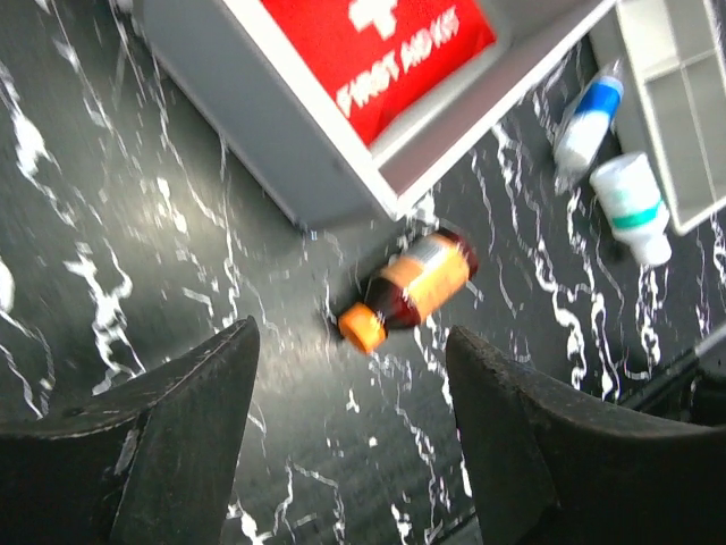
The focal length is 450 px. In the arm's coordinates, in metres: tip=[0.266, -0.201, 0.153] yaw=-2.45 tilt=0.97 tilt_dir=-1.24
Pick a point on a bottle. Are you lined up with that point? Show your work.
Bottle: at (410, 288)
Where the gripper would land if lowered straight down: (246, 306)
Error right in the image ~ 0.090 m
Error up in the image ~ 0.012 m
Image right, in the arm's axes = (cos(yaw), sin(yaw)) = (cos(-2.45), sin(-2.45)) = (-0.770, -0.638)
Image up, in the arm's axes = (-sin(yaw), cos(yaw)) = (0.638, -0.770)
Move = error right * image right + error up * image up = 0.090 * (-0.770, -0.638) + 0.012 * (0.638, -0.770) = (-0.062, -0.067) m
Goal = tip + move = (0.266, -0.201) + (-0.062, -0.067) = (0.204, -0.268) m
Length of the move = sqrt((-0.062)**2 + (-0.067)**2) = 0.091 m
Lined up (within 0.02 m)? 0.091 >= 0.02, so no
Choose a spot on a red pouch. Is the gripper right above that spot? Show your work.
Red pouch: at (377, 53)
Where the gripper would land if lowered straight down: (246, 306)
Error right in the image ~ 0.069 m
Error up in the image ~ 0.157 m
Image right, in the arm's axes = (cos(yaw), sin(yaw)) = (cos(-2.45), sin(-2.45)) = (-0.770, -0.638)
Image up, in the arm's axes = (-sin(yaw), cos(yaw)) = (0.638, -0.770)
Move = error right * image right + error up * image up = 0.069 * (-0.770, -0.638) + 0.157 * (0.638, -0.770) = (0.047, -0.165) m
Goal = tip + move = (0.266, -0.201) + (0.047, -0.165) = (0.313, -0.366) m
Length of the move = sqrt(0.047**2 + (-0.165)**2) = 0.172 m
Lined up (within 0.02 m)? 0.172 >= 0.02, so no
